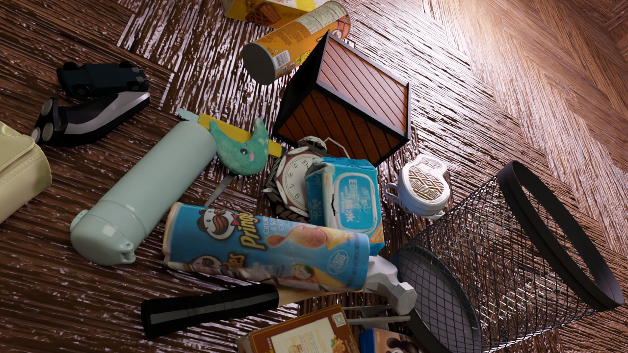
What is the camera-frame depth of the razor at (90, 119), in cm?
55.4
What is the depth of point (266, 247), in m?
0.486
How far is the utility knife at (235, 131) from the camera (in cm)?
67.9
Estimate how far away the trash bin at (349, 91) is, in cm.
75.0
